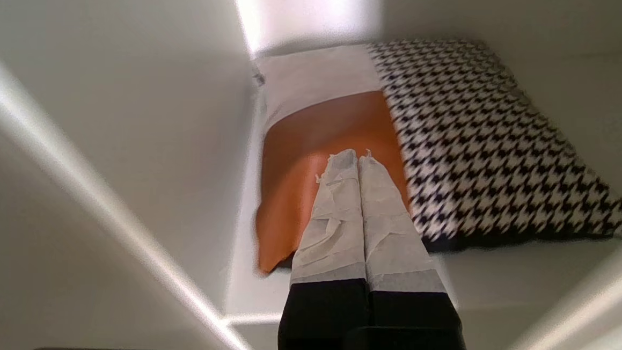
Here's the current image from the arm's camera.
I want to know how far the spot at (x=507, y=56) is from the camera.
Answer:
0.644 m
distance from camera to the spot at (x=380, y=108)?
Answer:
0.458 m
closest to cam between the spot at (x=410, y=177) and the spot at (x=544, y=119)?
Answer:
the spot at (x=410, y=177)
Depth to the spot at (x=558, y=147), please.
Answer:
0.402 m
